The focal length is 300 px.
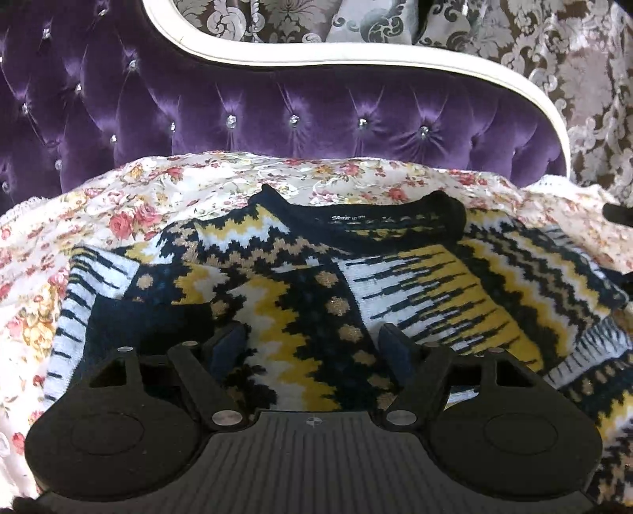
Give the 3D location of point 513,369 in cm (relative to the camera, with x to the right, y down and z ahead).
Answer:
(6.4, 3.3, 7.4)

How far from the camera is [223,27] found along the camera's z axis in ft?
1.04

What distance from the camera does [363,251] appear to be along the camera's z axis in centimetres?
20.0

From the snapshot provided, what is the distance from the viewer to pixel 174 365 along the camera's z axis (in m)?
0.08

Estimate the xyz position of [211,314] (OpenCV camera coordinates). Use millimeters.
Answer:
(-49, 24, 136)

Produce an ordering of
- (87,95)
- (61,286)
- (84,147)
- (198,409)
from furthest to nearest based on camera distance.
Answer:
(84,147) > (87,95) > (61,286) > (198,409)

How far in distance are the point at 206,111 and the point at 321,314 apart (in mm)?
350

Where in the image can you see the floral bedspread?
(119, 206)

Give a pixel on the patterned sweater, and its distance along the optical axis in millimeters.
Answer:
[317,285], 156 millimeters

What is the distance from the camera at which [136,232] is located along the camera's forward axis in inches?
8.17

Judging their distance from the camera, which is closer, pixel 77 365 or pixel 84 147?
pixel 77 365

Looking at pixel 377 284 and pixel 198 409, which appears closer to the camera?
pixel 198 409

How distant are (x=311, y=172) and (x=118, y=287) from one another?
24.0 centimetres

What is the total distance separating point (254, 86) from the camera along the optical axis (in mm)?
348

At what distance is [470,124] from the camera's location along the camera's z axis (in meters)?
0.36

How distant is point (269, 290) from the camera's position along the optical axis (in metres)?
0.15

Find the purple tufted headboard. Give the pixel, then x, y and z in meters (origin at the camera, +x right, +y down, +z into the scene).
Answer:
[277,115], at (-0.048, -0.205, 0.367)

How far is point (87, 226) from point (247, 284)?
19.5cm

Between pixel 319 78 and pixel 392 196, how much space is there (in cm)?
20.5

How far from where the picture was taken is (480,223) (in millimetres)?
244
